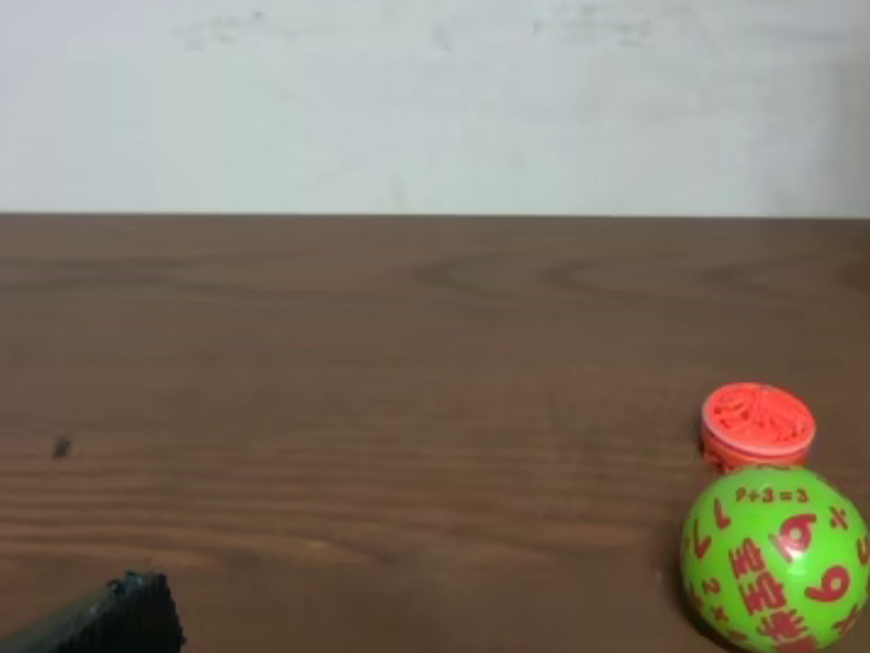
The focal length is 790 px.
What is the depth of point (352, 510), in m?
0.347
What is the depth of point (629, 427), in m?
0.400
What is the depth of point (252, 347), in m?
0.453
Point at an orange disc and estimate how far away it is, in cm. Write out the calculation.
Position in the image: (759, 420)
Edge pixels: (703, 426), (815, 426)
Apparent span = 815 - 703 = 112 px
Physical span: about 5.2 cm
Depth = focal length * physical span / apparent span = 790 * 5.2 / 112 = 36.7 cm
